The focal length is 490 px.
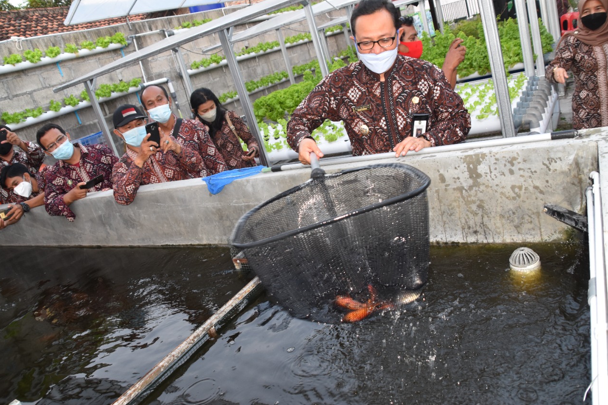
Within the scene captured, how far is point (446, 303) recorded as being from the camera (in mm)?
2665

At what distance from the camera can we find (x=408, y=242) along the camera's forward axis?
212cm

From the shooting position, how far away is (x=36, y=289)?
194 inches

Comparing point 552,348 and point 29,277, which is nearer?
point 552,348

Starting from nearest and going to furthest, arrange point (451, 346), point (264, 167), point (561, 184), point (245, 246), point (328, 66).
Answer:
point (245, 246) < point (451, 346) < point (561, 184) < point (264, 167) < point (328, 66)

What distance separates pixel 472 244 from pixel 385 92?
117 centimetres

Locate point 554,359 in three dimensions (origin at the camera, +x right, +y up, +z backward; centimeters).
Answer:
(106, -67, -208)

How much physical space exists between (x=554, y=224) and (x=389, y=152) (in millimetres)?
1088

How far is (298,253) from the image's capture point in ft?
6.68

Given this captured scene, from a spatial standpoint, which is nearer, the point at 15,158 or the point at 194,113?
the point at 194,113

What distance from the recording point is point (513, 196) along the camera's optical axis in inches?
118

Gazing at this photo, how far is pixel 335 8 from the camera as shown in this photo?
6.75 m

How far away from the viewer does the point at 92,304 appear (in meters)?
4.12

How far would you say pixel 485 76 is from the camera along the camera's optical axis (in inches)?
297

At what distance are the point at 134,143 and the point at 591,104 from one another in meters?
3.97

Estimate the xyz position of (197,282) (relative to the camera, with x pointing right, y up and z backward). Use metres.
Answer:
(-0.86, -0.65, -3.95)

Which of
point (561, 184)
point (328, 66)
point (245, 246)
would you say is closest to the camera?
point (245, 246)

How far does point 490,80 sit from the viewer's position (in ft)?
20.2

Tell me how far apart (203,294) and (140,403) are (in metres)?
1.22

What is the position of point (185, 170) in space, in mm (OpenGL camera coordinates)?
(-1205, 327, -4948)

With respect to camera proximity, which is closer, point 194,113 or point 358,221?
point 358,221

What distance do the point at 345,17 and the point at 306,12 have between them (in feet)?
30.3

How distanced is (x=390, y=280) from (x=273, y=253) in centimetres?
59
